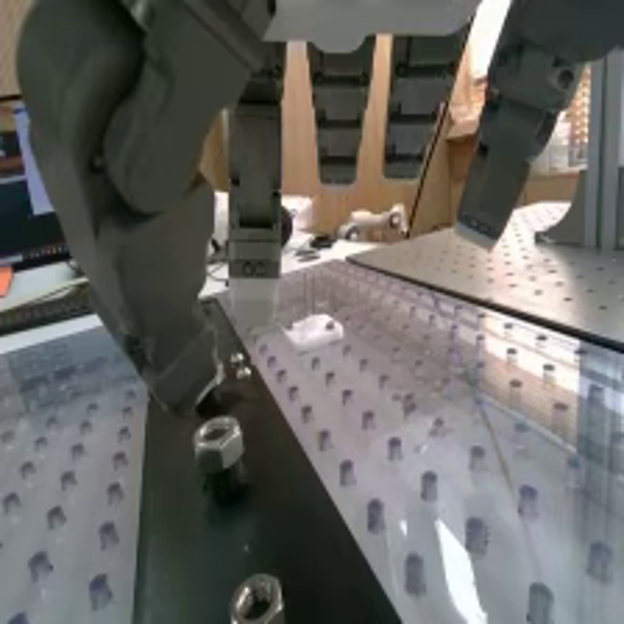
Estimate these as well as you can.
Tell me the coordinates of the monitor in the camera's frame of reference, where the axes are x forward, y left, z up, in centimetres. (96.1, 72.2, 15.0)
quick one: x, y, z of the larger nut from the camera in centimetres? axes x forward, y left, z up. (14.8, 3.8, -3.9)
